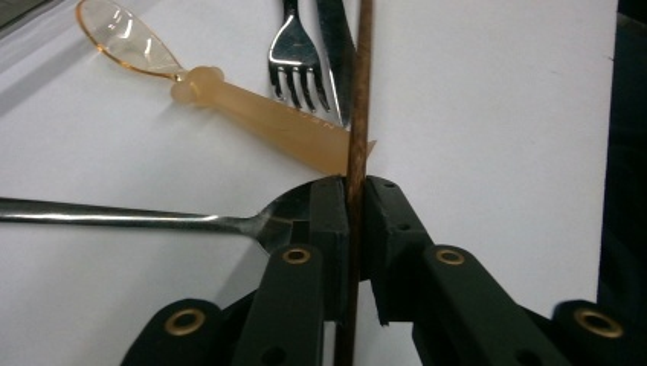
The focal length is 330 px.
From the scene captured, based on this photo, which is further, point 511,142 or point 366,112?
point 511,142

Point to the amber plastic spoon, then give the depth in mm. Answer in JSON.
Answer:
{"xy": [252, 110], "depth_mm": 129}

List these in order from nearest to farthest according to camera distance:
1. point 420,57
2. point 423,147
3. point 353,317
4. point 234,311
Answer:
point 234,311 → point 353,317 → point 423,147 → point 420,57

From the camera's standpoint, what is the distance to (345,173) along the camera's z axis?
0.368 ft

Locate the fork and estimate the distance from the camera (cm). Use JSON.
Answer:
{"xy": [299, 64], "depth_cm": 15.2}

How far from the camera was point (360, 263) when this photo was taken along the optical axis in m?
0.092

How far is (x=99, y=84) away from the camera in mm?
137

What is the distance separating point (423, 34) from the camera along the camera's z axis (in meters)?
0.181

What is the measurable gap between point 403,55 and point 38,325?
18.2cm

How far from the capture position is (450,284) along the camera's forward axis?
6.0 cm

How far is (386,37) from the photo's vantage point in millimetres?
175

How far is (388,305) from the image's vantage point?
7.6 centimetres

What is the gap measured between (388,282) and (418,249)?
0.010 meters

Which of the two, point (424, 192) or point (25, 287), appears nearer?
point (25, 287)

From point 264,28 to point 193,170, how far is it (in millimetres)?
85

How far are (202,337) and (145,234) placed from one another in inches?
2.90

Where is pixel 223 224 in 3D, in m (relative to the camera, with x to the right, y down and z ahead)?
(-0.036, 0.015, 0.118)

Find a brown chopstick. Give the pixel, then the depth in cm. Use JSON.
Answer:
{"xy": [356, 92], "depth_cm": 13.0}

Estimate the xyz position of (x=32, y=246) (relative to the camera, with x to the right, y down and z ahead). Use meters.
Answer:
(-0.094, 0.021, 0.107)

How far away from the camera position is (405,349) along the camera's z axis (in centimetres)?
10.9
